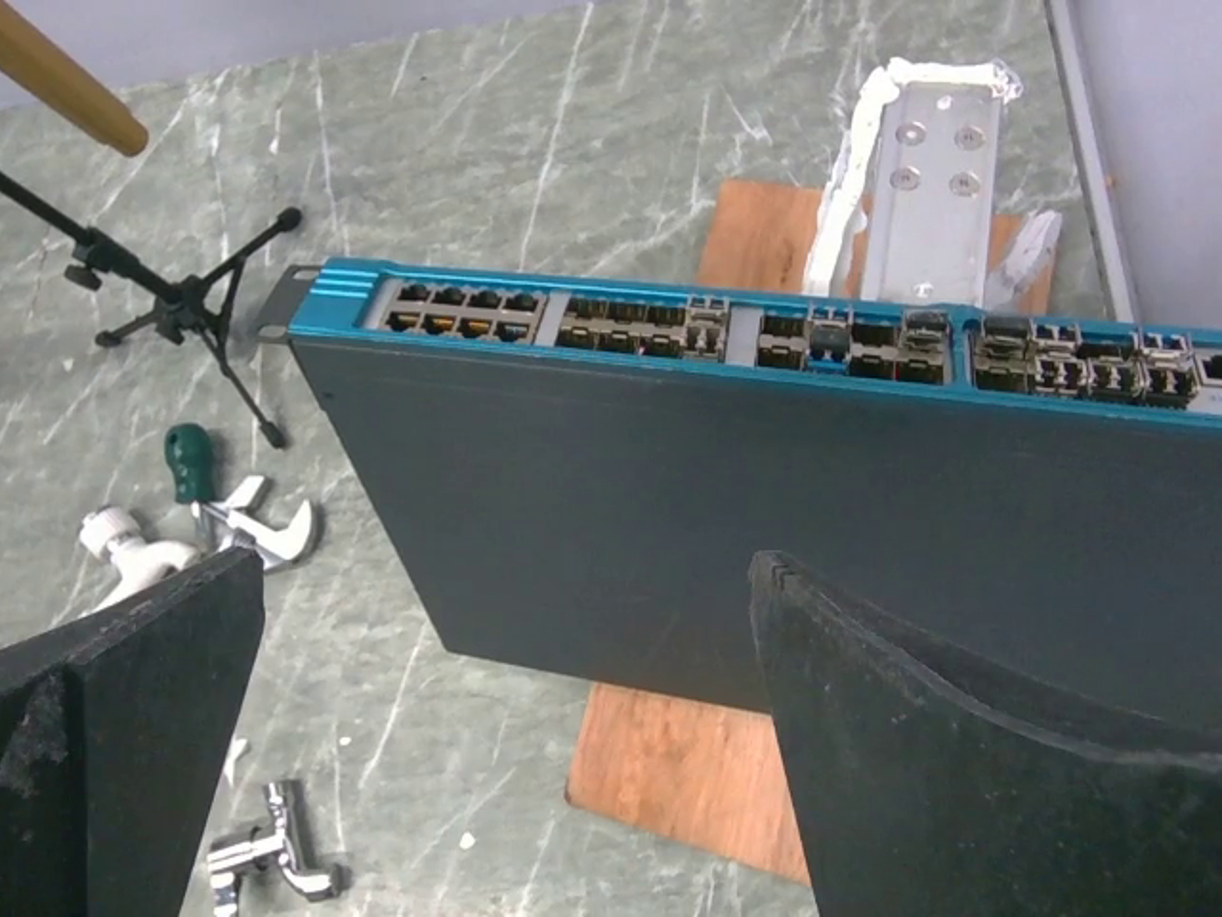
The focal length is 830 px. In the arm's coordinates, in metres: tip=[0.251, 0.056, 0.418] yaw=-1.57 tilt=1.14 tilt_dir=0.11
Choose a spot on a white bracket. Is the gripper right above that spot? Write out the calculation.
White bracket: at (930, 182)
Where the gripper would land: (659, 636)
Gap right in the picture ≈ 0.118 m
Gap up in the picture ≈ 0.151 m
Picture right, in the arm's axes = (cos(yaw), sin(yaw)) = (cos(-1.57), sin(-1.57)) = (0.001, -1.000)
Picture up, in the arm's axes = (-sin(yaw), cos(yaw)) = (1.000, 0.001)
Move = gap right · picture right + gap up · picture up = 0.118 · (0.001, -1.000) + 0.151 · (1.000, 0.001) = (0.151, -0.118) m
New position = tip + move = (0.251, 0.056) + (0.151, -0.118) = (0.402, -0.062) m
Distance to move = √(0.151² + (-0.118)²) = 0.192 m
Lined up (within 0.02 m)? 0.192 ≥ 0.02, so no
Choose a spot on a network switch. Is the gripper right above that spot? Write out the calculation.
Network switch: at (854, 497)
Where the gripper would land: (659, 636)
Gap right in the picture ≈ 0.084 m
Gap up in the picture ≈ 0.042 m
Picture right, in the arm's axes = (cos(yaw), sin(yaw)) = (cos(-1.57), sin(-1.57)) = (0.001, -1.000)
Picture up, in the arm's axes = (-sin(yaw), cos(yaw)) = (1.000, 0.001)
Move = gap right · picture right + gap up · picture up = 0.084 · (0.001, -1.000) + 0.042 · (1.000, 0.001) = (0.042, -0.084) m
New position = tip + move = (0.251, 0.056) + (0.042, -0.084) = (0.293, -0.028) m
Distance to move = √(0.042² + (-0.084)²) = 0.094 m
Lined up (within 0.02 m)? 0.094 ≥ 0.02, so no
